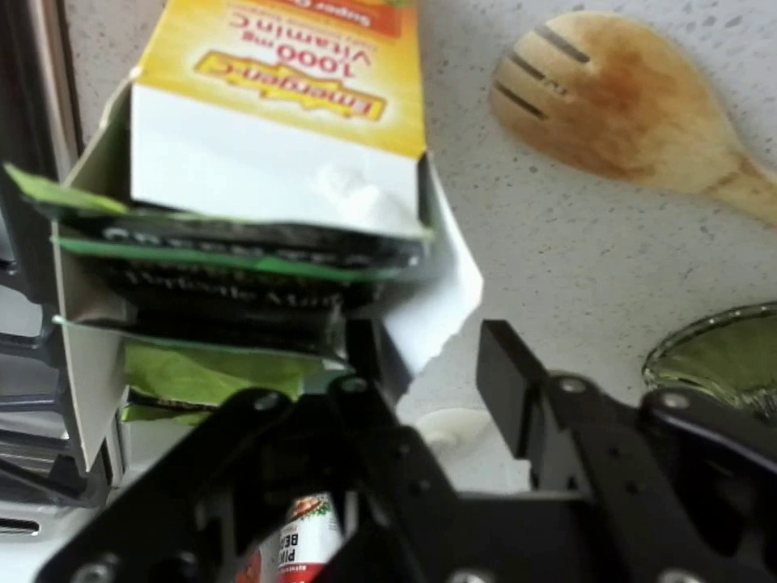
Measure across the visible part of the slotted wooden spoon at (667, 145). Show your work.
True size ≈ 5.0 cm
Edge pixels: (653, 188), (695, 67)
Apparent size = sqrt((695 - 653)^2 + (188 - 67)^2) = 128 px
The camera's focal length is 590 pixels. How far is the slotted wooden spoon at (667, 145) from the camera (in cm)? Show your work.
Distance = focal length * true size / apparent size = 590 * 5.0 / 128 = 23.0 cm
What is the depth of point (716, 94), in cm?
23.1
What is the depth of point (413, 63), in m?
0.157
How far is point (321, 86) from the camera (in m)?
0.139
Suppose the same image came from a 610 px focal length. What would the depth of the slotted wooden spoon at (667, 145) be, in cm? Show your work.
Distance = focal length * true size / apparent size = 610 * 5.0 / 128 = 23.8 cm
